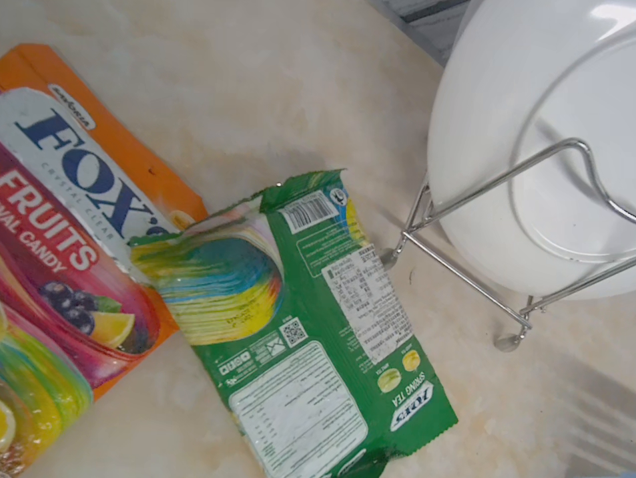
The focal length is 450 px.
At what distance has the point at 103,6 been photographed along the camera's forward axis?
281 mm

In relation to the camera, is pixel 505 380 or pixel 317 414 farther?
pixel 505 380

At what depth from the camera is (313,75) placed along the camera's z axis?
32.6 cm

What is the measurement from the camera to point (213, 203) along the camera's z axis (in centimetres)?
26.9

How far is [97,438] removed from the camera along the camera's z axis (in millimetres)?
201

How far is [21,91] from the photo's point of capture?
223 mm

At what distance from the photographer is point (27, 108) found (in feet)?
0.720

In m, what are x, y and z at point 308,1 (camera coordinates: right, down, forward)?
(-0.004, -0.150, 0.346)

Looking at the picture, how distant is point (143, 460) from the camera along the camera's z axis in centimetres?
20.5

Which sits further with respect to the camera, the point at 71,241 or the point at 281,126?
the point at 281,126

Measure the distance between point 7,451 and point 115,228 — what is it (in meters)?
0.095

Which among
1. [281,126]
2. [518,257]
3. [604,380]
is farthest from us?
[604,380]

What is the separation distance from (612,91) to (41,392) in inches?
10.64

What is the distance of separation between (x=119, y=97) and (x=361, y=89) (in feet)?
0.520

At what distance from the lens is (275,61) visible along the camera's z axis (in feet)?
1.039

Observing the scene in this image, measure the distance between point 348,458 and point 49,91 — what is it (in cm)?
22.0

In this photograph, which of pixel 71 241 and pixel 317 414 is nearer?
pixel 71 241

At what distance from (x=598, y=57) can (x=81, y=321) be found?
0.245 meters

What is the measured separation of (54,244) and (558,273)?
26.3cm

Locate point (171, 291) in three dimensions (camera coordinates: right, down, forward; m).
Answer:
(-0.067, 0.024, 0.215)

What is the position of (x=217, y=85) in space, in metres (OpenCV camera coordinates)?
(-0.058, -0.082, 0.294)

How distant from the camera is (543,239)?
0.246 meters

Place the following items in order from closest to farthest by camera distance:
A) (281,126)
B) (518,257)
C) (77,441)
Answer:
(77,441)
(518,257)
(281,126)
